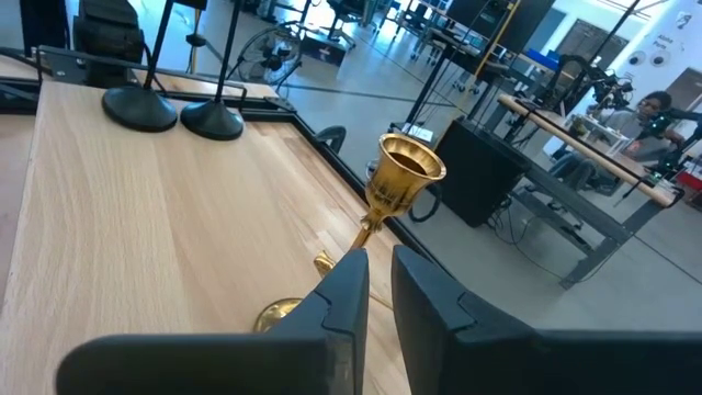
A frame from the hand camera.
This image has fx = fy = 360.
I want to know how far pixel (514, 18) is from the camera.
2.44 metres, roughly.

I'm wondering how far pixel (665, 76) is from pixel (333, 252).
They're about 5.47 metres apart.

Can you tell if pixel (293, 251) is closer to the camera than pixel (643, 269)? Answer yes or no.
Yes.

